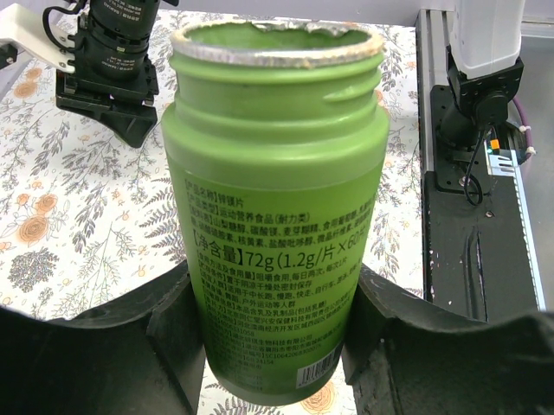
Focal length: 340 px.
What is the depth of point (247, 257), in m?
0.07
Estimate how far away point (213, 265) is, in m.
0.08
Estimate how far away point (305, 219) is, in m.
0.07
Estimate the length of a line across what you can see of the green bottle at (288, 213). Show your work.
True span ≈ 4.3 cm
Edges: (178, 213), (371, 213)
Apparent span = 371 − 178 = 193 px
